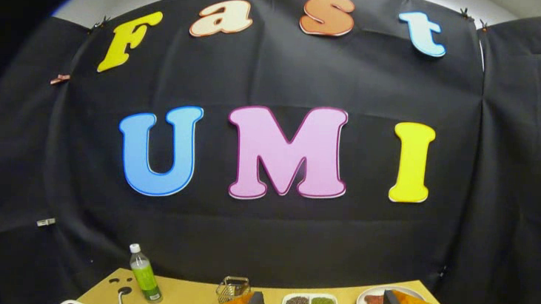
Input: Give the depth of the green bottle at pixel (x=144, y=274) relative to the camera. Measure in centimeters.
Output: 54.0
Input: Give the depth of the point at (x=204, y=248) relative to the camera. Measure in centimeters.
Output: 72.9
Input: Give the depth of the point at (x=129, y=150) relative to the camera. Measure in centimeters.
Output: 76.7
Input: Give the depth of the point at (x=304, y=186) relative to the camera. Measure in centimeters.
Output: 70.9
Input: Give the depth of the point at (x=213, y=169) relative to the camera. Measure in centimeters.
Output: 73.7
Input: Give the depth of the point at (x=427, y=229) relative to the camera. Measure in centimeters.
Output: 67.5
